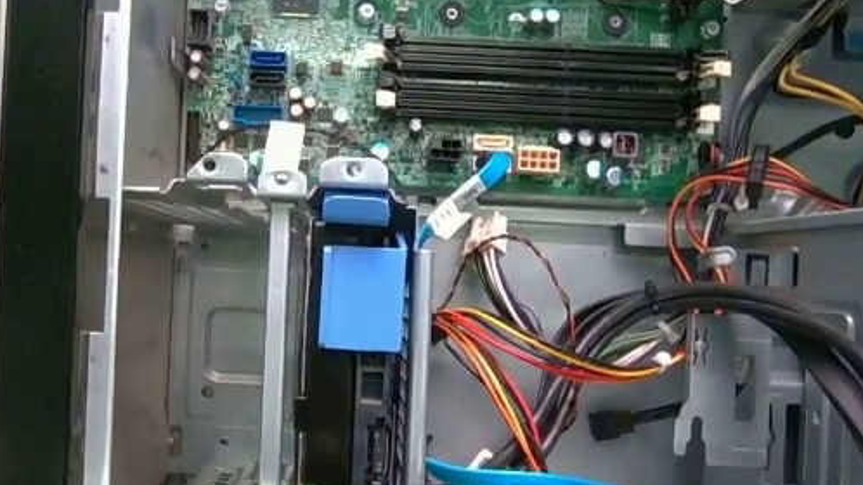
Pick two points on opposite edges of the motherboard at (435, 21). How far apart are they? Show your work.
Physical span ≈ 24.1 cm
Opposite edges: (189, 21), (723, 21)
Span in the image = 723 − 189 = 534 px
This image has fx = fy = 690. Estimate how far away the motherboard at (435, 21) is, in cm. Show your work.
Distance = focal length × physical span / span in the image = 690 × 24.1 / 534 = 31.1 cm
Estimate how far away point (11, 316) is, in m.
0.156
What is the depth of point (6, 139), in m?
0.156
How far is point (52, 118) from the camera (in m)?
0.156
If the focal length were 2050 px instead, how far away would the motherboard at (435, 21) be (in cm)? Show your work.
Distance = focal length × physical span / span in the image = 2050 × 24.1 / 534 = 92.5 cm
